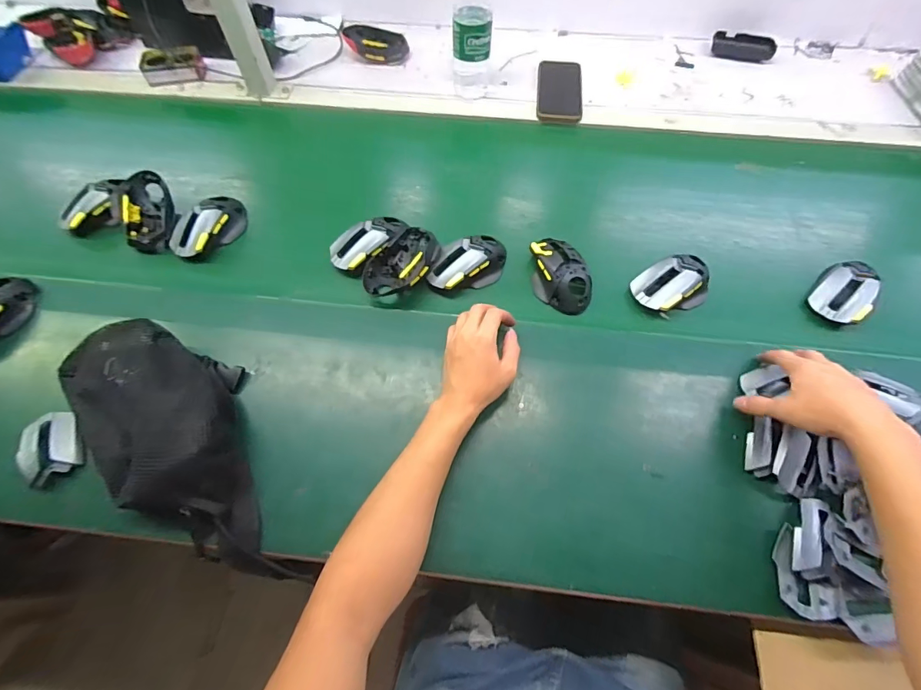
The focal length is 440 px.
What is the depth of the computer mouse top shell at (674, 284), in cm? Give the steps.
Opposite edges: (629, 284), (708, 284)
Real size across the view ~ 10.4 cm
Size in pixels = 708 - 629 = 79 px
Depth = focal length * real size / size in pixels = 440 * 10.4 / 79 = 57.9 cm
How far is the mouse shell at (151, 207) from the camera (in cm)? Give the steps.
Opposite edges: (146, 170), (151, 254)
Real size across the view ~ 12.4 cm
Size in pixels = sqrt((151 - 146)**2 + (254 - 170)**2) = 84 px
Depth = focal length * real size / size in pixels = 440 * 12.4 / 84 = 65.0 cm
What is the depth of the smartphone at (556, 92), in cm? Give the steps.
Opposite edges: (559, 61), (559, 123)
Real size across the view ~ 11.1 cm
Size in pixels = 123 - 61 = 62 px
Depth = focal length * real size / size in pixels = 440 * 11.1 / 62 = 78.8 cm
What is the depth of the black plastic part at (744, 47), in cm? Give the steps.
Opposite edges: (711, 42), (776, 51)
Real size across the view ~ 12.3 cm
Size in pixels = sqrt((776 - 711)**2 + (51 - 42)**2) = 66 px
Depth = focal length * real size / size in pixels = 440 * 12.3 / 66 = 82.0 cm
